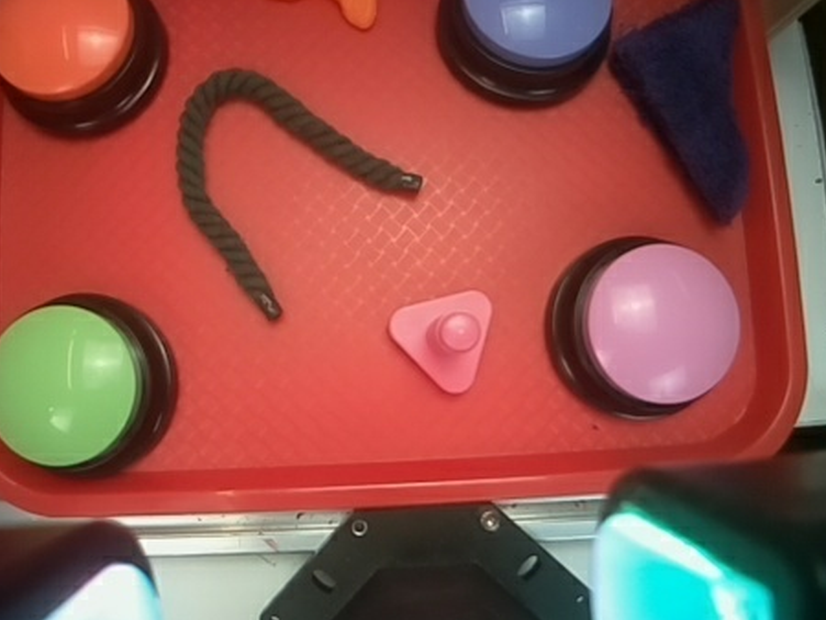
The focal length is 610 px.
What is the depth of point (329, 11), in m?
0.303
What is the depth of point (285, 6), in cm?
30.3
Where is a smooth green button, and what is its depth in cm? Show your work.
Pixel: (63, 391)
Edge pixels: (25, 458), (96, 315)
Apparent span = sqrt((96 - 25)**2 + (458 - 315)**2) = 160 px
Physical span ~ 6.9 cm
Distance from the camera = focal length * physical span / apparent span = 610 * 6.9 / 160 = 26.3 cm
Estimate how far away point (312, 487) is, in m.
0.278
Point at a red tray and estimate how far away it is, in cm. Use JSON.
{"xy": [303, 413], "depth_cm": 28.9}
